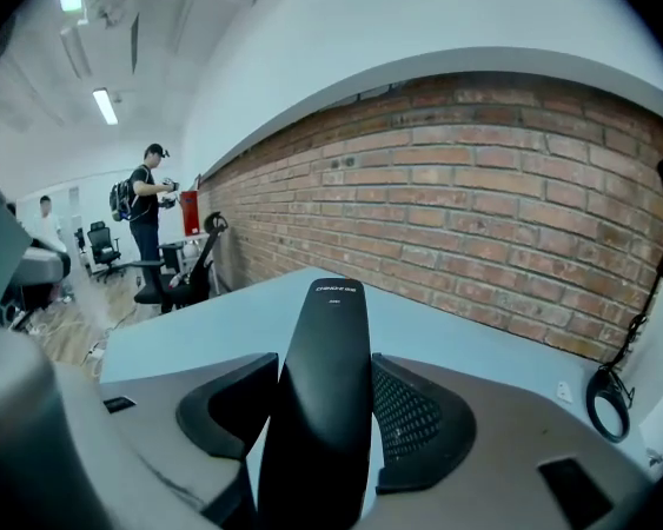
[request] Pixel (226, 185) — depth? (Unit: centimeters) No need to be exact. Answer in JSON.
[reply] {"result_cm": 151}
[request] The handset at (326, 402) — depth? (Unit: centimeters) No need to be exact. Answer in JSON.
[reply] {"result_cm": 8}
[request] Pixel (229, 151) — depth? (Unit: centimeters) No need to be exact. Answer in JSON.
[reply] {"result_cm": 102}
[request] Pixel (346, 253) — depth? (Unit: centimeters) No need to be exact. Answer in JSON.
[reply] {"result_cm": 72}
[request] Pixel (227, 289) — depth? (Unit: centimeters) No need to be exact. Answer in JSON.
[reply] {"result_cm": 223}
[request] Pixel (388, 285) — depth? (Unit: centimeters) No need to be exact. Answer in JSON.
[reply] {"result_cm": 62}
